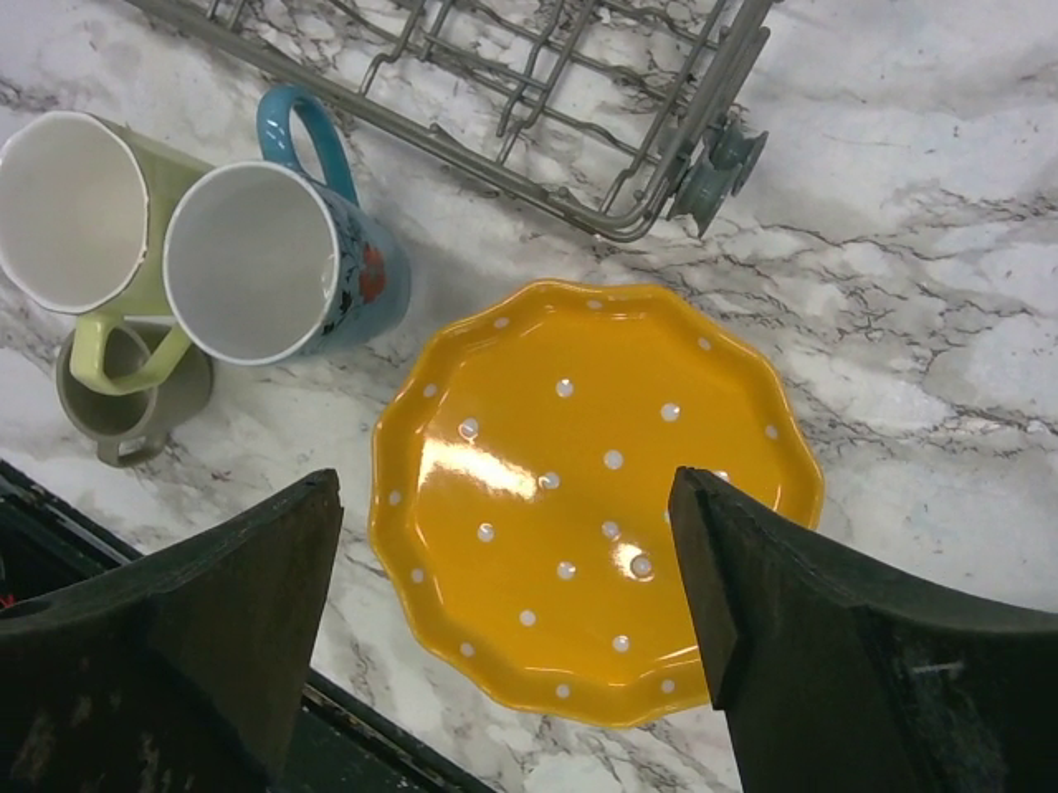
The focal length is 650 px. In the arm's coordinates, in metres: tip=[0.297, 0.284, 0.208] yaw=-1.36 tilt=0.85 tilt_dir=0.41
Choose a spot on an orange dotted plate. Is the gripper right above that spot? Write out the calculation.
Orange dotted plate: at (541, 425)
Going straight down, the gripper lands at: (594, 432)
Offset right in the image ≈ -0.025 m
Offset up in the image ≈ 0.003 m
Image right, in the arm's axes = (cos(yaw), sin(yaw)) = (cos(-1.36), sin(-1.36)) = (0.209, -0.978)
Image up, in the arm's axes = (-sin(yaw), cos(yaw)) = (0.978, 0.209)
Move = offset right × image right + offset up × image up = -0.025 × (0.209, -0.978) + 0.003 × (0.978, 0.209) = (-0.002, 0.025) m
Target = tip + move = (0.297, 0.284) + (-0.002, 0.025) = (0.295, 0.309) m
Length of the move = √((-0.002)² + 0.025²) = 0.025 m
Lined up (within 0.02 m)? 0.025 ≥ 0.02, so no
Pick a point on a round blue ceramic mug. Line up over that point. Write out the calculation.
Round blue ceramic mug: at (281, 271)
Going straight down, the gripper lands at: (594, 432)
Offset right in the image ≈ -0.150 m
Offset up in the image ≈ 0.078 m
Image right, in the arm's axes = (cos(yaw), sin(yaw)) = (cos(-1.36), sin(-1.36)) = (0.209, -0.978)
Image up, in the arm's axes = (-sin(yaw), cos(yaw)) = (0.978, 0.209)
Move = offset right × image right + offset up × image up = -0.150 × (0.209, -0.978) + 0.078 × (0.978, 0.209) = (0.045, 0.163) m
Target = tip + move = (0.297, 0.284) + (0.045, 0.163) = (0.342, 0.447) m
Length of the move = √(0.045² + 0.163²) = 0.169 m
Already lined up (within 0.02 m)? 0.169 ≥ 0.02, so no
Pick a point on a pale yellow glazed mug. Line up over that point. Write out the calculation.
Pale yellow glazed mug: at (90, 189)
Going straight down, the gripper lands at: (594, 432)
Offset right in the image ≈ -0.212 m
Offset up in the image ≈ 0.111 m
Image right, in the arm's axes = (cos(yaw), sin(yaw)) = (cos(-1.36), sin(-1.36)) = (0.209, -0.978)
Image up, in the arm's axes = (-sin(yaw), cos(yaw)) = (0.978, 0.209)
Move = offset right × image right + offset up × image up = -0.212 × (0.209, -0.978) + 0.111 × (0.978, 0.209) = (0.064, 0.231) m
Target = tip + move = (0.297, 0.284) + (0.064, 0.231) = (0.361, 0.515) m
Length of the move = √(0.064² + 0.231²) = 0.240 m
Already lined up (within 0.02 m)? 0.240 ≥ 0.02, so no
